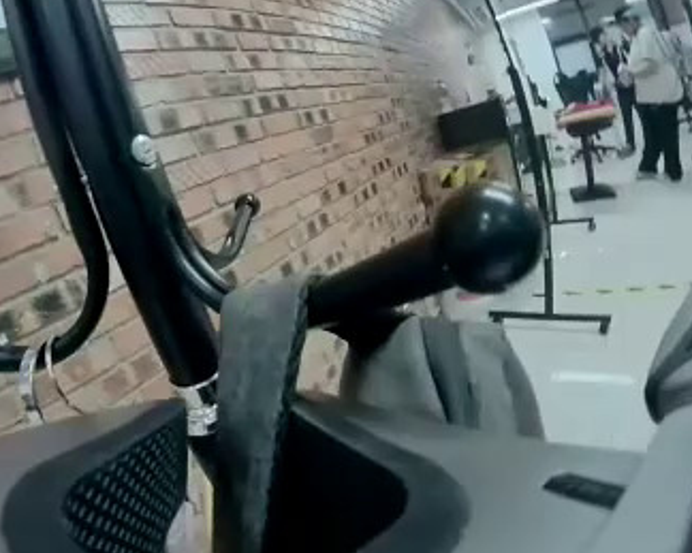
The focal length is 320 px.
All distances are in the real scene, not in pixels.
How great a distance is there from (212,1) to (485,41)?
3070mm

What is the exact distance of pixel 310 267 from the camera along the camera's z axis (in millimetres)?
915

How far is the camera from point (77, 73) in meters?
0.09

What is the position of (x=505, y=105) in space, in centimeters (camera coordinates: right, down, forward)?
(101.8, -97.5, 185.5)

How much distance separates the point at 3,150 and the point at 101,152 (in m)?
0.46

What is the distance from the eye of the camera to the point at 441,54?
250.1 cm

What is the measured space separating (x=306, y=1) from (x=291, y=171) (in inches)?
28.34

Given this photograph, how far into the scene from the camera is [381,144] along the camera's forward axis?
1.33 metres

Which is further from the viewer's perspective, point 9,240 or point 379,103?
point 379,103

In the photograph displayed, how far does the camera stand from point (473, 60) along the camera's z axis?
9.028ft

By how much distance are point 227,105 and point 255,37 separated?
0.28 m

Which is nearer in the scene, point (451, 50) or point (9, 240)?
point (9, 240)

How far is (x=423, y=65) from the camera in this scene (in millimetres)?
2013

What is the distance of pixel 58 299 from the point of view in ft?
1.21

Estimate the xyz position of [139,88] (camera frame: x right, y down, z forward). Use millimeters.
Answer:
(-374, -371, 469)

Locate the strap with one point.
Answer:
(259, 364)

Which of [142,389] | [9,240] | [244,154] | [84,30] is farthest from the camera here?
[244,154]

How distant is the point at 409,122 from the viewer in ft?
5.37
